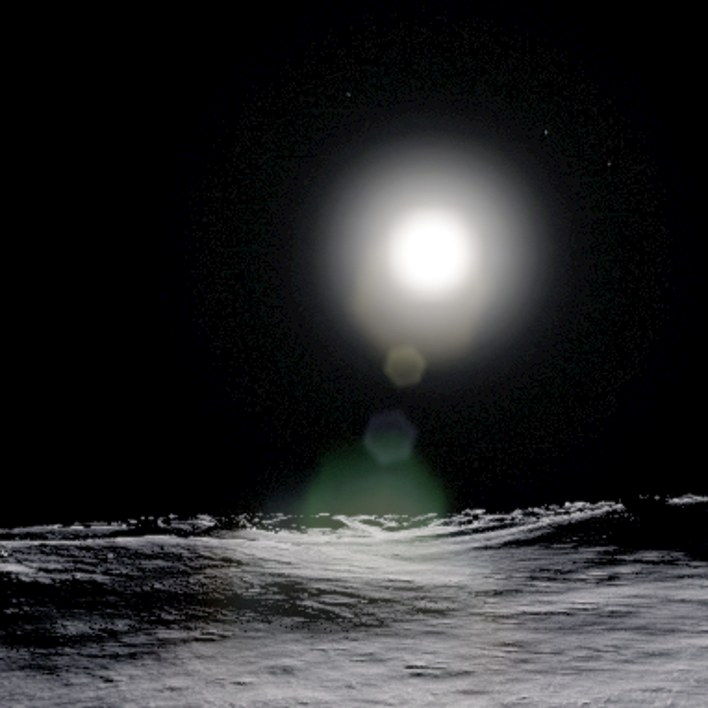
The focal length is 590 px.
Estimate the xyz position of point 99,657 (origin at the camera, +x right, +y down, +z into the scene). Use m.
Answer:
(-6.03, 7.42, 14.12)

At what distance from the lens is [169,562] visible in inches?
994

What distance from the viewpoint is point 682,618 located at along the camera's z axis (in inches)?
553

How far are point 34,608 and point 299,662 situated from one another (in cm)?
1063

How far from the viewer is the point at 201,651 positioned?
1406 cm

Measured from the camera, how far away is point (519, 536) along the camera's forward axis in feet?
109

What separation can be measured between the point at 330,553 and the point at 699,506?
21409mm

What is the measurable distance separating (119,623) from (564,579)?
1520 cm

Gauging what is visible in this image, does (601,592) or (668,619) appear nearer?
(668,619)

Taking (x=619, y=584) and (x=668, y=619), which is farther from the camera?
(x=619, y=584)

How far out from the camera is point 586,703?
342 inches

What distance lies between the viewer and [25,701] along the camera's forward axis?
11309 mm

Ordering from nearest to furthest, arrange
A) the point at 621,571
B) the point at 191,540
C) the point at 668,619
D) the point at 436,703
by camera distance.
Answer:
the point at 436,703
the point at 668,619
the point at 621,571
the point at 191,540

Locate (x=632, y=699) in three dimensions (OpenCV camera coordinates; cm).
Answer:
(440, 553, 858)

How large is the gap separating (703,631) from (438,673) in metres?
6.54

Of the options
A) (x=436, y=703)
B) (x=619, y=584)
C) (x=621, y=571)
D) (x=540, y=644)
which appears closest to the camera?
(x=436, y=703)

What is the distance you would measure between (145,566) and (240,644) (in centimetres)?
1172

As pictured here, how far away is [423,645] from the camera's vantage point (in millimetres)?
13216

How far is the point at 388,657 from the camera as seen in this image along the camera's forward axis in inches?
493

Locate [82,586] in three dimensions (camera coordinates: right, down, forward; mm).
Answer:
(-9636, 8609, 21427)

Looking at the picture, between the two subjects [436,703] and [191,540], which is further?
[191,540]

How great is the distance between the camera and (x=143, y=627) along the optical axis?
16.6 m

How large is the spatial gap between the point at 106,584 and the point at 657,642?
1849 centimetres
